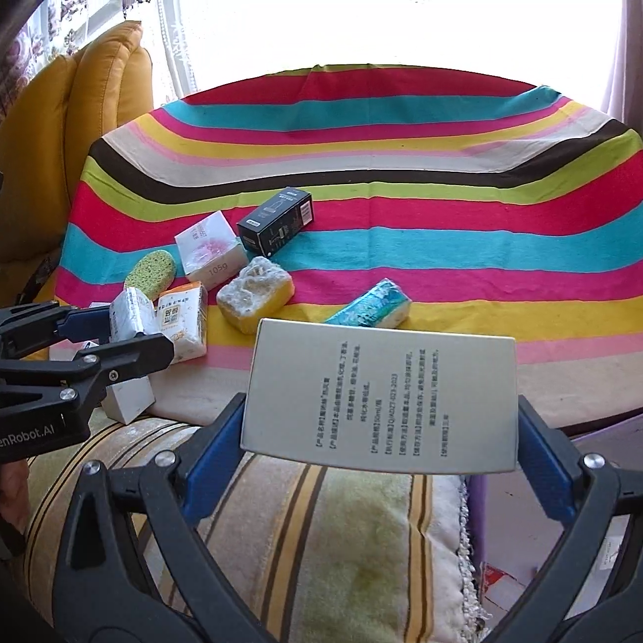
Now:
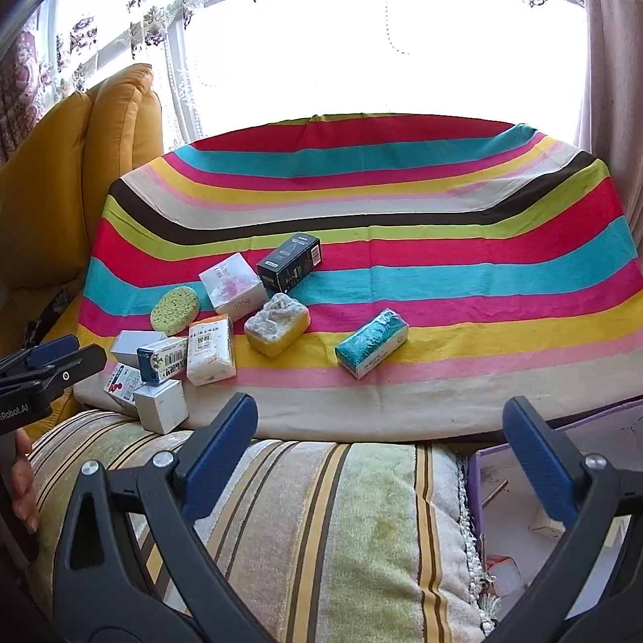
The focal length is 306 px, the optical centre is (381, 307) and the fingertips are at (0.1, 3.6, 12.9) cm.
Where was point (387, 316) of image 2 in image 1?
[385, 287]
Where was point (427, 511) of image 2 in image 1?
[422, 547]
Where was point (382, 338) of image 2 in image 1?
[377, 315]
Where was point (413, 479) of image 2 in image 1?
[407, 504]
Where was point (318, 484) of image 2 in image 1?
[288, 512]
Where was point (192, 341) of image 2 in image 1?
[160, 314]
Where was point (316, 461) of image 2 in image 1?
[288, 479]
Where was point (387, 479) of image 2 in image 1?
[375, 507]
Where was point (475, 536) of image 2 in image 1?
[475, 565]
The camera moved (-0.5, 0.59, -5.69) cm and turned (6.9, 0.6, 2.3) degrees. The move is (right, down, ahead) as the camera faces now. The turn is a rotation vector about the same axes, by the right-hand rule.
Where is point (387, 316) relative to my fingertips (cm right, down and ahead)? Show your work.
Same point in image 1: (385, 287)
Lens distortion: small
Corrected for the turn = (385, 287) rotated by (-6.9, -0.6, -2.3) degrees = (382, 324)
Shift in y = 324 - 316 = 8 px, too small to triangulate
Depth ≈ 30.2 cm
Right of the camera = (x - centre x) · depth / focal length = (387 - 381) · 30.2 / 306 = 0.6 cm
Down from the camera = (y - centre y) · depth / focal length = (316 - 307) · 30.2 / 306 = 0.9 cm
From the fingertips = (right, down, depth) - fingertips = (0.6, 0.9, 30.2) - (0.1, 3.6, 12.9) = (0.5, -2.7, 17.3) cm
Between the fingers? no
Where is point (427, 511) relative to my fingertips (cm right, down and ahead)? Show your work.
Same point in image 1: (422, 547)
Lens distortion: too large to triangulate
Depth ≈ 16.5 cm
Right of the camera ≈ 3.0 cm
Down from the camera ≈ 13.3 cm
From the fingertips = (right, down, depth) - fingertips = (3.0, 13.3, 16.5) - (0.1, 3.6, 12.9) = (2.9, 9.7, 3.6) cm
Between the fingers? no
